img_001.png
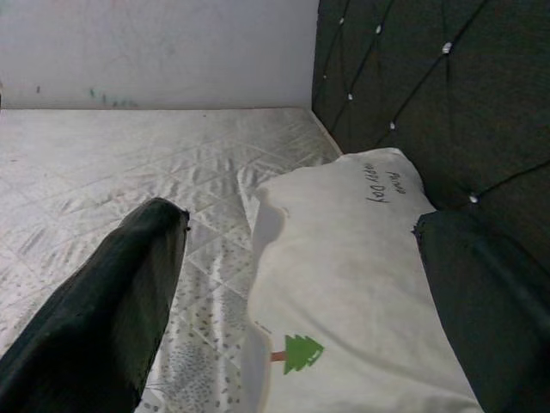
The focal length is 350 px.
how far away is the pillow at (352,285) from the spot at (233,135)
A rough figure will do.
roughly 33 inches
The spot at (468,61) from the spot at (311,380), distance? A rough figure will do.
roughly 19 inches
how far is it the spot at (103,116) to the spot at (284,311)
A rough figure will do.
roughly 45 inches
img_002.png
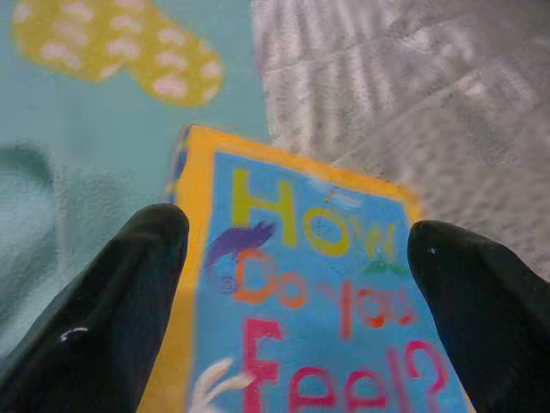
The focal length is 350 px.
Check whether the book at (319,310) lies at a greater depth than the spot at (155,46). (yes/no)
no
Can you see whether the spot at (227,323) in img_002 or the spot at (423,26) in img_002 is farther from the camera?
the spot at (423,26) in img_002
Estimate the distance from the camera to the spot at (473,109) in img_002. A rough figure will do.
roughly 14 inches
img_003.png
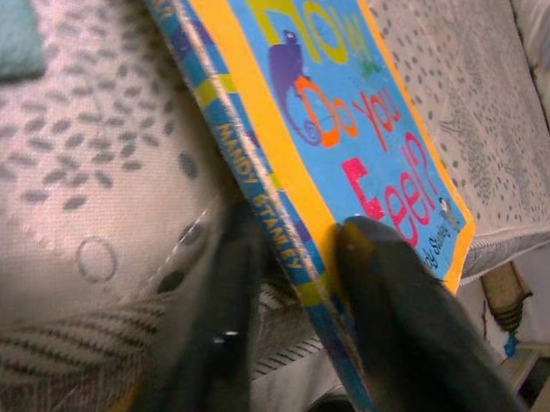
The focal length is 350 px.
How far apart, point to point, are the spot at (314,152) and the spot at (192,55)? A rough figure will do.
roughly 2 inches
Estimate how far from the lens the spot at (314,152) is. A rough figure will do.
roughly 4 inches
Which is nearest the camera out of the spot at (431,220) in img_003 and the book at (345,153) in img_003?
the book at (345,153) in img_003
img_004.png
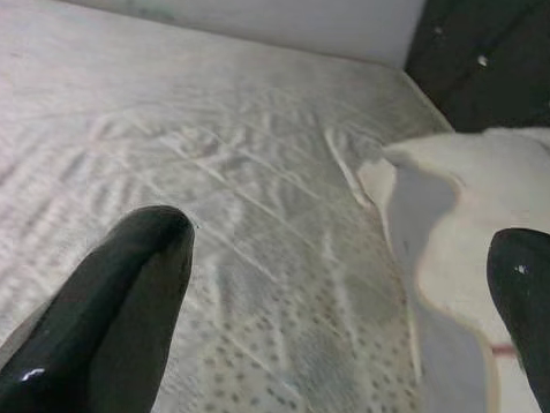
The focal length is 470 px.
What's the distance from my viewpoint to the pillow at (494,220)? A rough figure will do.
roughly 18 inches
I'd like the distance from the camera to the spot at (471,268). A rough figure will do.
roughly 16 inches
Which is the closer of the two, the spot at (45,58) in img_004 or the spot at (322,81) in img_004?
the spot at (45,58) in img_004
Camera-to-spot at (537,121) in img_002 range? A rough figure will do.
roughly 16 inches
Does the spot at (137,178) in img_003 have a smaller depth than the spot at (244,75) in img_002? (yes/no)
yes
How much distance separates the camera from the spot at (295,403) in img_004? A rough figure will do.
roughly 16 inches
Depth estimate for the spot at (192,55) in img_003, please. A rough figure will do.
roughly 3 inches
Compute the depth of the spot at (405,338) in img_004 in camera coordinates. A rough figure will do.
roughly 20 inches
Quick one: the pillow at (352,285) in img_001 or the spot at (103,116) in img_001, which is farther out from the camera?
the spot at (103,116) in img_001
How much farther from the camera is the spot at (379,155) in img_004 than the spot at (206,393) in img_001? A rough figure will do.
10 inches
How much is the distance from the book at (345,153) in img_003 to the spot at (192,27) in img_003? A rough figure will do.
roughly 3 inches
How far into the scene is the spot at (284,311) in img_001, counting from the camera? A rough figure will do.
roughly 15 inches
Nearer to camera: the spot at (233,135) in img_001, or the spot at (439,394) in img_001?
the spot at (439,394) in img_001
